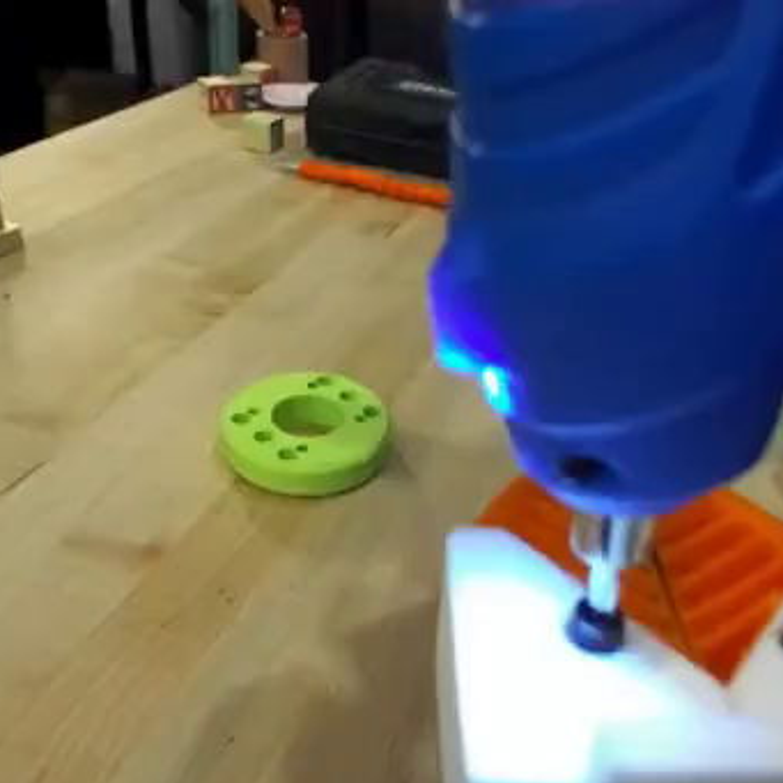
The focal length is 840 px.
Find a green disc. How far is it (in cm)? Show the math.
Position in the image: (308, 423)
Edge pixels: (221, 433), (389, 433)
Apparent size = 389 - 221 = 168 px
True size ≈ 8.5 cm
Depth = focal length × true size / apparent size = 840 × 8.5 / 168 = 42.5 cm
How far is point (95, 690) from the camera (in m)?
0.319
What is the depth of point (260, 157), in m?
0.804
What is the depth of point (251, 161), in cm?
79.7
